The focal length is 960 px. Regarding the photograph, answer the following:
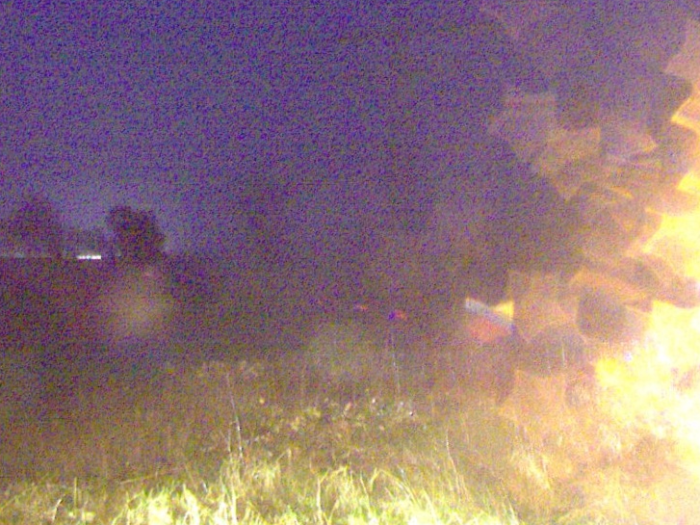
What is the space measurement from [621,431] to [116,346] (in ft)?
151

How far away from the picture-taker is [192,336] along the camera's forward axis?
58883 millimetres

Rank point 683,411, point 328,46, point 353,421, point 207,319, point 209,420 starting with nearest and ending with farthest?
point 328,46 < point 353,421 < point 683,411 < point 209,420 < point 207,319

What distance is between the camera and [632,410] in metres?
8.81

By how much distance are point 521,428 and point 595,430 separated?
0.97 meters

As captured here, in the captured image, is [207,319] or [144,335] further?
[207,319]

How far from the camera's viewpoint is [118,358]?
147ft

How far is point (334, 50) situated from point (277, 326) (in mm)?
66477

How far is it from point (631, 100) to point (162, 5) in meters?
1.16

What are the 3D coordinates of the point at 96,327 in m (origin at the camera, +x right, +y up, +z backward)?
(-18.09, -4.40, -66.24)

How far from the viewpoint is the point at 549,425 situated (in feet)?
29.9

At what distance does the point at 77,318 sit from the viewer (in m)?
75.5

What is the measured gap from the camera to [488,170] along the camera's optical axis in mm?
2574

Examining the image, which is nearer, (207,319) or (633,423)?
(633,423)

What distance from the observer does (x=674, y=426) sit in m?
8.35

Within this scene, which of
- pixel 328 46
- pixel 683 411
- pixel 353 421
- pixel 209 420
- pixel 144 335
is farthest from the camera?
pixel 144 335

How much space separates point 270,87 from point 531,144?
68cm

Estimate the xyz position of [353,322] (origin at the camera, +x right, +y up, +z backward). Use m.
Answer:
(0.10, -4.39, -74.02)

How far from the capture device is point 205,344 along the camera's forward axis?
53.3 metres

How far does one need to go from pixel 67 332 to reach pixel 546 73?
61.6 metres

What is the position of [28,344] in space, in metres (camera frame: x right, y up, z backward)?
(-17.93, -4.36, -51.23)

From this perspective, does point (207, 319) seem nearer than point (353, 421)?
No

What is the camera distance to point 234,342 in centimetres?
5547
